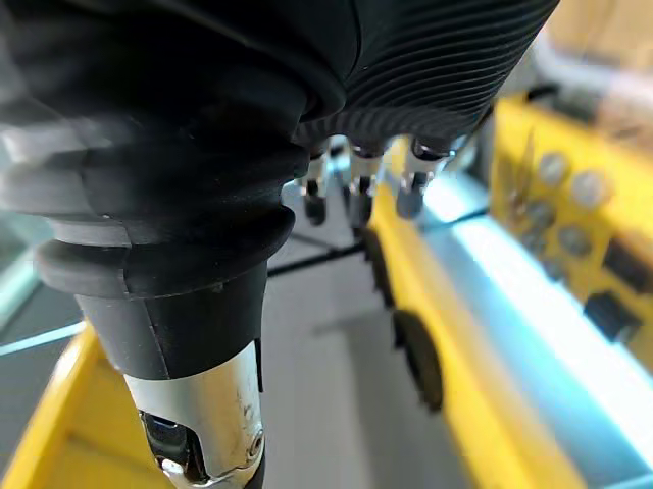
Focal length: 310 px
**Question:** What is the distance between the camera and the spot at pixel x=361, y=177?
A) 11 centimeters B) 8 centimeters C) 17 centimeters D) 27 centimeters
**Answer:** C

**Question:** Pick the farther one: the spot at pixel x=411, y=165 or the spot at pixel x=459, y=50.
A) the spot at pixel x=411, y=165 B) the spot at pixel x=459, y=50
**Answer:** A

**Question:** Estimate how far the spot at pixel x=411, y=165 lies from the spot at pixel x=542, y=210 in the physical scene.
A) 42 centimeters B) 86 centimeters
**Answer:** B

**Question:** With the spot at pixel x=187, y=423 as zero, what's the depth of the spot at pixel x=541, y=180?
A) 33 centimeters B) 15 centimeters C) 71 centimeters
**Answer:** C

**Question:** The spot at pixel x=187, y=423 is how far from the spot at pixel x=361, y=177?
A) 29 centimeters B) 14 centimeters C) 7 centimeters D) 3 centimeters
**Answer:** B

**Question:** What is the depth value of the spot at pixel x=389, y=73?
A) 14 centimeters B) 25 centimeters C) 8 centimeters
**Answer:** C

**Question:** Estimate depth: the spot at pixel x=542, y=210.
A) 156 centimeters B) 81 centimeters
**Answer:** B

